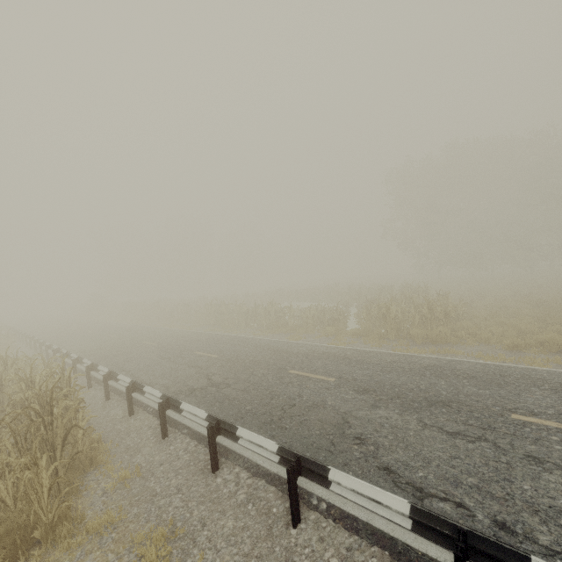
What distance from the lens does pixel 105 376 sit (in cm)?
933

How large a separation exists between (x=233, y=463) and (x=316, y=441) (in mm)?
1682

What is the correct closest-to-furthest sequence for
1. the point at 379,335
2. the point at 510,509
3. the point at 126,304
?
the point at 510,509
the point at 379,335
the point at 126,304

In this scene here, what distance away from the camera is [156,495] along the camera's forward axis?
16.1ft

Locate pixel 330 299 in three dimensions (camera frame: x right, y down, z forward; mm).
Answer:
(5231, 1990, 29625)

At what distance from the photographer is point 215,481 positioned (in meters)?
5.08

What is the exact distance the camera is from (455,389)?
704 centimetres

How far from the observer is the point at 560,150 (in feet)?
102

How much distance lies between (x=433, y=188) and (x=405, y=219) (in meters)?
5.18

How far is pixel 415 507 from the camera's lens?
314cm

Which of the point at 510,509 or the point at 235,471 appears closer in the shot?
the point at 510,509

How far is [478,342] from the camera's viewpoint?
37.7 feet

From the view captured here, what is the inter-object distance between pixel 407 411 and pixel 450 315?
334 inches

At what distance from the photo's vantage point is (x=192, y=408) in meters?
6.19

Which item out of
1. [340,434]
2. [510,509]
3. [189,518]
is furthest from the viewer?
[340,434]

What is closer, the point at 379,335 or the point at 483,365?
the point at 483,365

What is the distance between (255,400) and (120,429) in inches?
141

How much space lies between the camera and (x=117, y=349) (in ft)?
52.7

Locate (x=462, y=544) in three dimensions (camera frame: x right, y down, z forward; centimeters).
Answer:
(172, 251, 267)

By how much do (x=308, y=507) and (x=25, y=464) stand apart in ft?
14.0

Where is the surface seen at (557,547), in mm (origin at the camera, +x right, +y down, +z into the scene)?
(3140, 3031, 3195)
